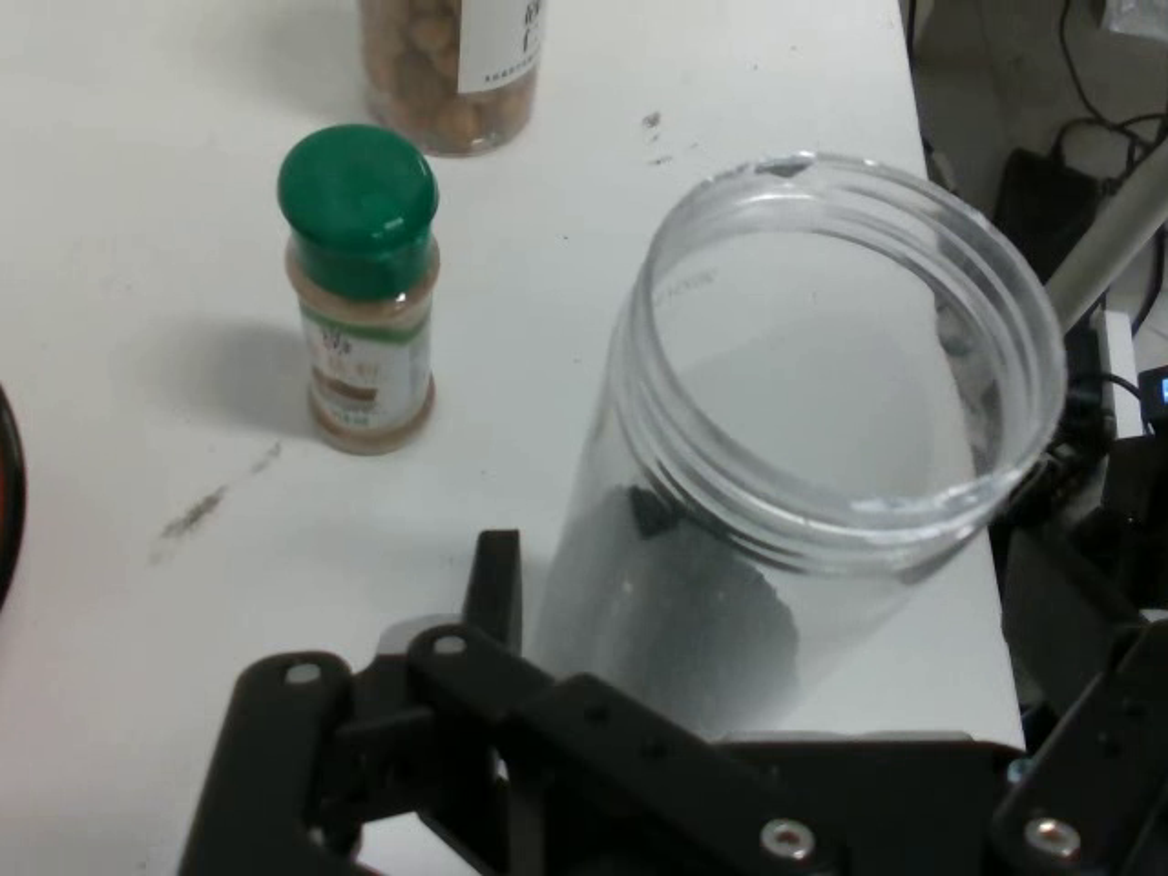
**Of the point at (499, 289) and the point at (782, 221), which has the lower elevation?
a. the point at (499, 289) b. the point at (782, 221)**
a

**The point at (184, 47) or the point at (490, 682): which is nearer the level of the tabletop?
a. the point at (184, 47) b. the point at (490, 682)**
a

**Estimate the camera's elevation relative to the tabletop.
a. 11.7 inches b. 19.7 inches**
a

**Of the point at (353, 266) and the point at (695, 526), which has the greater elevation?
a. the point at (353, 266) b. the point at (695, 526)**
b

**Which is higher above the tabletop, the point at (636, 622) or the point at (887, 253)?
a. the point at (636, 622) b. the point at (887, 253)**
b

